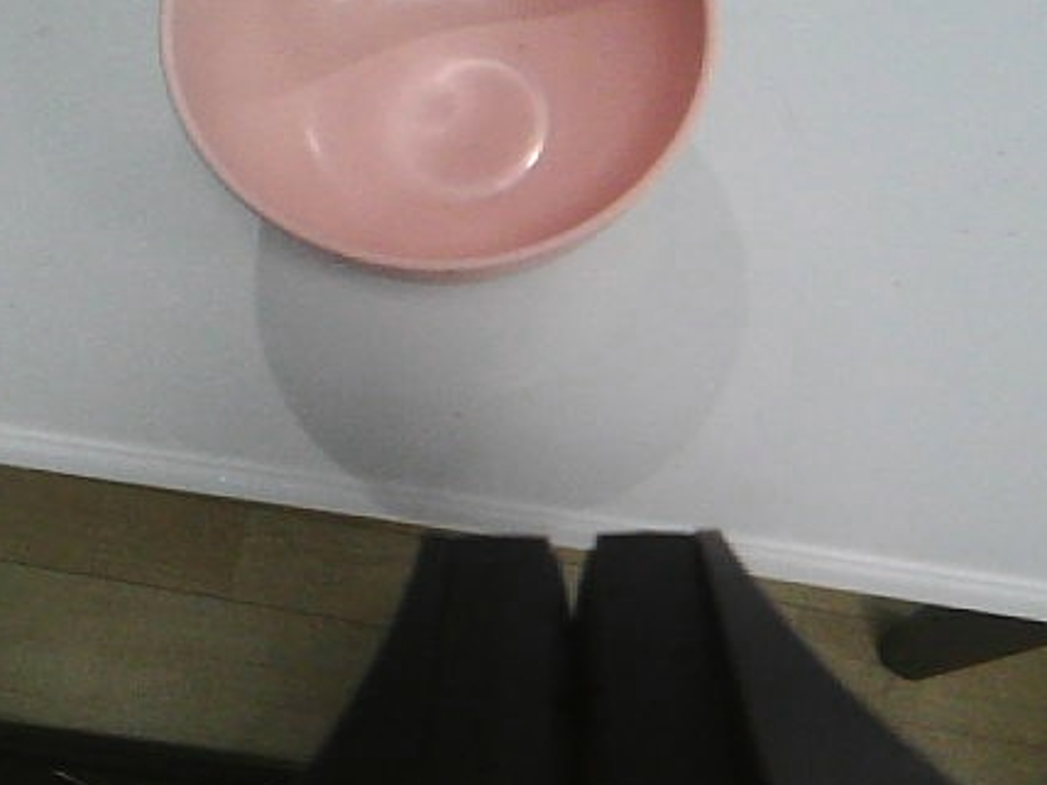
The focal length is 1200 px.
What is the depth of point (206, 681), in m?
1.027
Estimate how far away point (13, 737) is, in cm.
100.3
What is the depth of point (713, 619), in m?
0.094
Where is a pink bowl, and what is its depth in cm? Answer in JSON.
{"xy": [436, 8], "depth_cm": 35.6}
